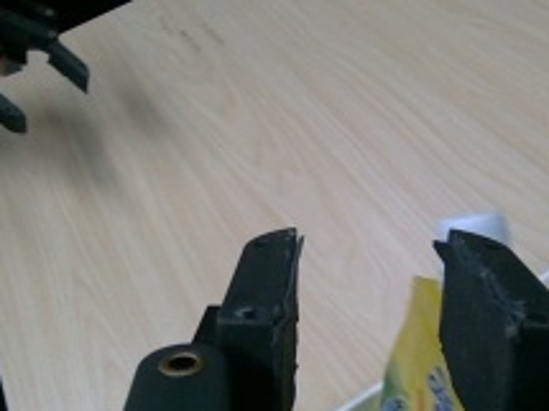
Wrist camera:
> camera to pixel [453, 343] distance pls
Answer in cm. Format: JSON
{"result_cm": 9.3}
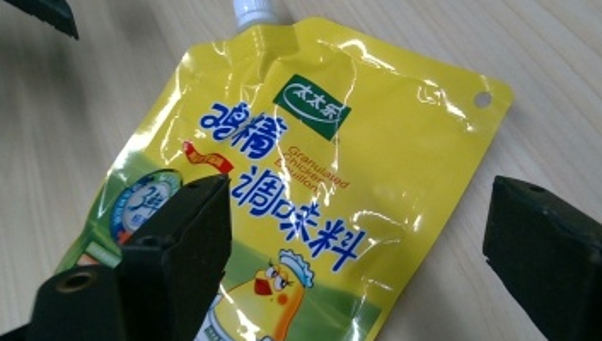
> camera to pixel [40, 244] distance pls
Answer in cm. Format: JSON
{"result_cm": 21.2}
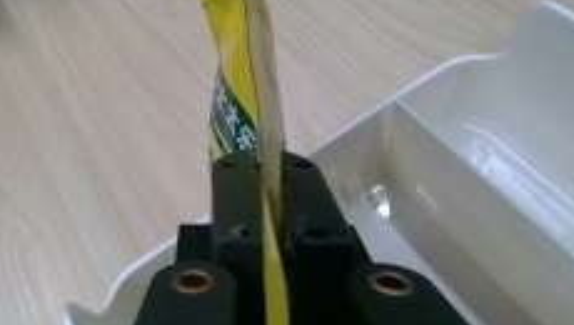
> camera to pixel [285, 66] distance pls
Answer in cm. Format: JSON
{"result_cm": 36.2}
